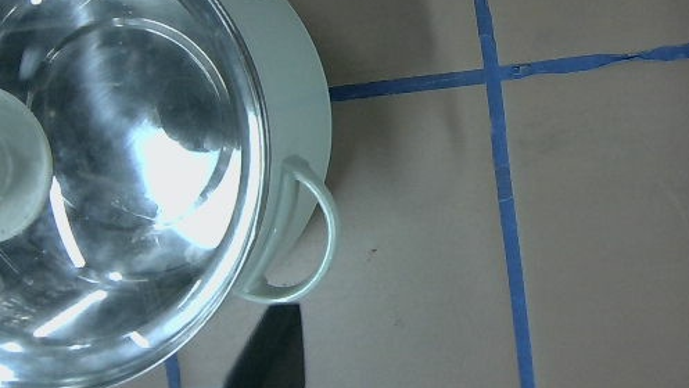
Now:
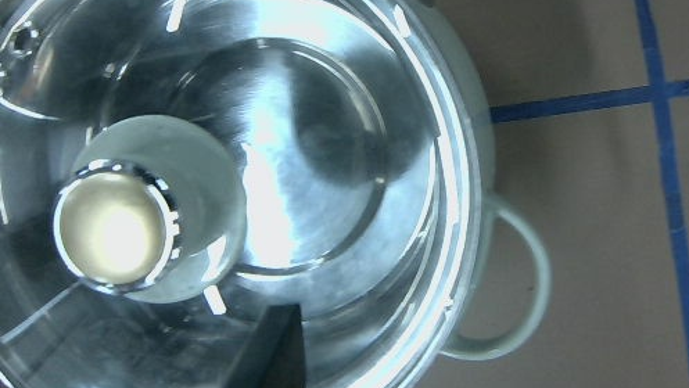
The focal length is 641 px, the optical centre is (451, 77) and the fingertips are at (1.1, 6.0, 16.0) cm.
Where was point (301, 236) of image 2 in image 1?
[157, 195]
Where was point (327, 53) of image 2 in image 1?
[181, 32]
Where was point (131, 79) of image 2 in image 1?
[2, 48]
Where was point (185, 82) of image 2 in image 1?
[54, 53]
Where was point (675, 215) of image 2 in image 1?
[504, 186]
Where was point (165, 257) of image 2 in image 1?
out of view
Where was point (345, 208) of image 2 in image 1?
[197, 171]
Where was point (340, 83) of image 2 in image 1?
[194, 60]
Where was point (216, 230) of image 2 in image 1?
[24, 183]
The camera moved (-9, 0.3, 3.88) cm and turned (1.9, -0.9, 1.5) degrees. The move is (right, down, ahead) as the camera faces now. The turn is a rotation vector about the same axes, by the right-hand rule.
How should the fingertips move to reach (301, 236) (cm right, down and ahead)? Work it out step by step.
Match in image 1: (157, 195)
Lens distortion: small
Without the rotation = (157, 195) rotated by (-1.9, 0.9, -1.5) degrees = (171, 224)
Shift in x = 171 - 301 = -130 px
Pixels from centre = 171 - 451 = -280 px
Depth = (focal length × move right - pixels from centre × move ahead) / shift = (641 × (-9) - (-280) × 3.88) / (-130) = (-5769 - (-1086.4)) / (-130) = -4682.6 / (-130) = 36.0 cm
Right of the camera = (x - centre x) × depth / focal length = (301 - 451) × 36.0 / 641 = -8.4 cm
Down from the camera = (y - centre y) × depth / focal length = (236 - 77) × 36.0 / 641 = 8.9 cm
Offset = (right, down, depth) - fingertips = (-8.4, 8.9, 36.0) - (1.1, 6.0, 16.0) = (-9.5, 2.9, 20.0) cm
Would the fingertips close on that exact spot? no
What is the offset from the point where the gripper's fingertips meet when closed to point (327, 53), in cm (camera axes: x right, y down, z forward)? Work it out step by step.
Match in image 1: (181, 32)
Lens distortion: small
Without the rotation = (181, 32) rotated by (-1.9, 0.9, -1.5) degrees = (192, 60)
Shift in x = 192 - 327 = -135 px
Pixels from centre = 192 - 451 = -259 px
Depth = (focal length × move right - pixels from centre × move ahead) / shift = (641 × (-9) - (-259) × 3.88) / (-135) = (-5769 - (-1004.92)) / (-135) = -4764.08 / (-135) = 35.3 cm
Right of the camera = (x - centre x) × depth / focal length = (327 - 451) × 35.3 / 641 = -6.8 cm
Down from the camera = (y - centre y) × depth / focal length = (53 - 77) × 35.3 / 641 = -1.3 cm
Offset = (right, down, depth) - fingertips = (-6.8, -1.3, 35.3) - (1.1, 6.0, 16.0) = (-7.9, -7.3, 19.3) cm
Would the fingertips close on that exact spot? no
